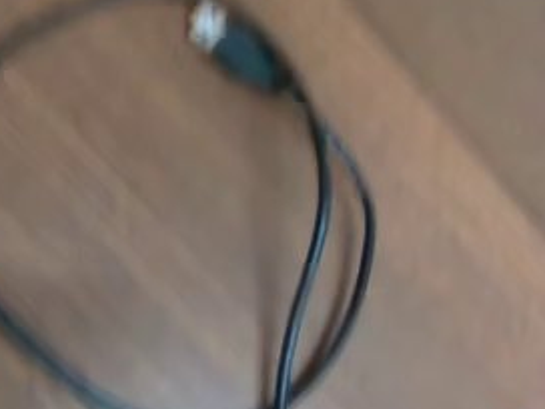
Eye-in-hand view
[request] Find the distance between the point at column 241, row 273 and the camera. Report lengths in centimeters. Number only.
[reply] 26.2
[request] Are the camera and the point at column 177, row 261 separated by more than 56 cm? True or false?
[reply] False
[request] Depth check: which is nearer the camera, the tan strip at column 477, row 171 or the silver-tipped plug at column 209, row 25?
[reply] silver-tipped plug
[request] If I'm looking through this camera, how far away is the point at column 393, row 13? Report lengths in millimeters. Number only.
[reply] 333
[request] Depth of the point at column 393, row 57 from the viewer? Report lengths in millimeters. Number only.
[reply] 342
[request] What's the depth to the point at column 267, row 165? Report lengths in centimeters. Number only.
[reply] 28.5
